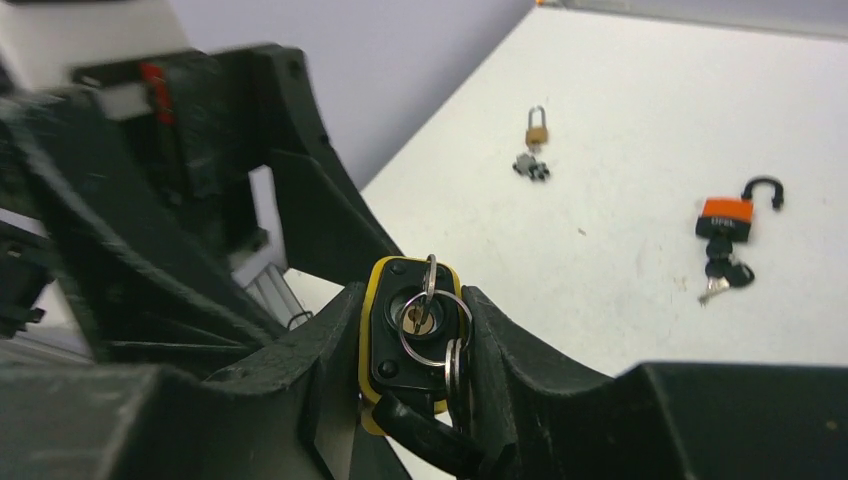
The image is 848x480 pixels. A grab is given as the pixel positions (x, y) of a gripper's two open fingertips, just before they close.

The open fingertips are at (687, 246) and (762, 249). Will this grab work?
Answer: Yes

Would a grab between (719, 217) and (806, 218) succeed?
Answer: No

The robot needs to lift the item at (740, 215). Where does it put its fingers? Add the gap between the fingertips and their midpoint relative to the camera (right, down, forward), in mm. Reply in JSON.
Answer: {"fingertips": [[682, 234], [763, 235]], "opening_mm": 70, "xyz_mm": [310, -5, 444]}

